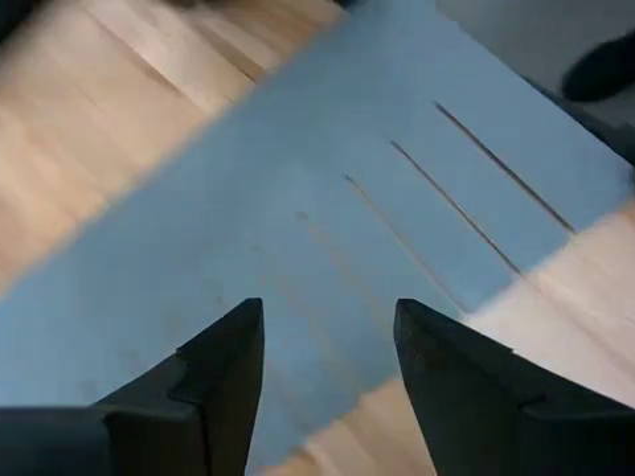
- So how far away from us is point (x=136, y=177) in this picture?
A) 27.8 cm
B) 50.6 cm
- A
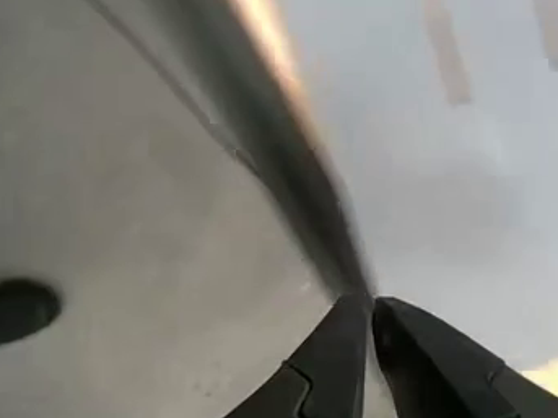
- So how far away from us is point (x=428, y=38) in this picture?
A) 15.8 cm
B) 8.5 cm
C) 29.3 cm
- A
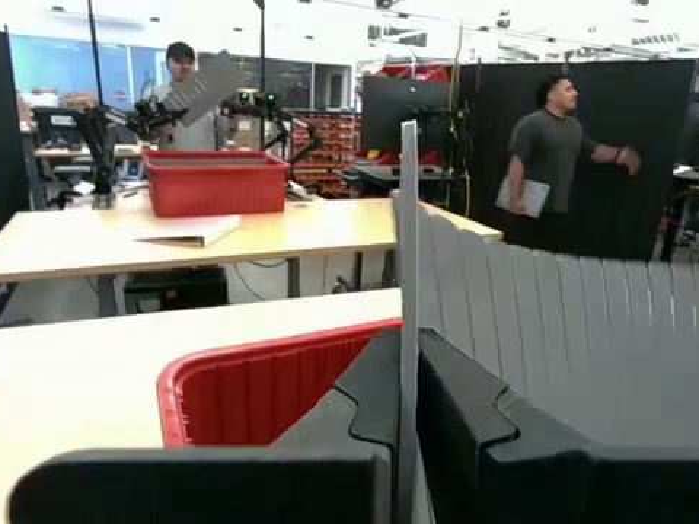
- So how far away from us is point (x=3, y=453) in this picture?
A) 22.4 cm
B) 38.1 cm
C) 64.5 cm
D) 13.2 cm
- C
